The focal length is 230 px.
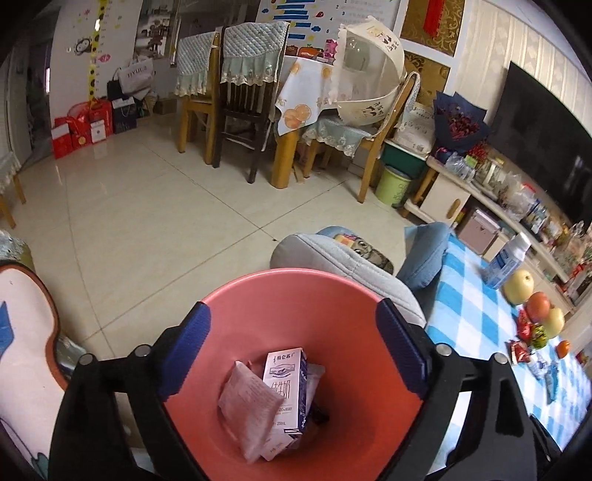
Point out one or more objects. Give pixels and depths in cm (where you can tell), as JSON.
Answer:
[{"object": "TV cabinet", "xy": [481, 207], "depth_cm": 102.5}, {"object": "pink bin", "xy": [296, 296], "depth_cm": 22.1}, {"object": "purple-and-white milk carton", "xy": [285, 389]}, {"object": "green bucket", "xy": [394, 185], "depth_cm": 137.7}, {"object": "crumpled whitish wrapper", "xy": [248, 403]}]

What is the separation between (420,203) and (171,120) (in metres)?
2.711

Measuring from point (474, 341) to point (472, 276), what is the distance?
0.171 m

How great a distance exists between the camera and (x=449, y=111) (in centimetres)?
97.9

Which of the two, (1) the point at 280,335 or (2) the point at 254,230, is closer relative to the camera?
(1) the point at 280,335

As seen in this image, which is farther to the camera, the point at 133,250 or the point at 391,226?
the point at 391,226

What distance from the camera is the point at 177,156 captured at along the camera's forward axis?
1462mm

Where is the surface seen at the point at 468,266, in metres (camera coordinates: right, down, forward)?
(0.374, 0.053, 0.375)

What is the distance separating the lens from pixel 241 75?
0.881m

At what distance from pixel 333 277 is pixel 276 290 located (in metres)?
0.055

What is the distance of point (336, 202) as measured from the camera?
1359 millimetres

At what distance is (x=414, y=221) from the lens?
138.8cm

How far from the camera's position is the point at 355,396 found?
209 millimetres

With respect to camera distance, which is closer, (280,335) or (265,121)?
(280,335)

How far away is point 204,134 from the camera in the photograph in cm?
173.7

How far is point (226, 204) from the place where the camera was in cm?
113.4

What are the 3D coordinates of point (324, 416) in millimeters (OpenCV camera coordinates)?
(42, 232, 234)

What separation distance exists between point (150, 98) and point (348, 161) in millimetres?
2604
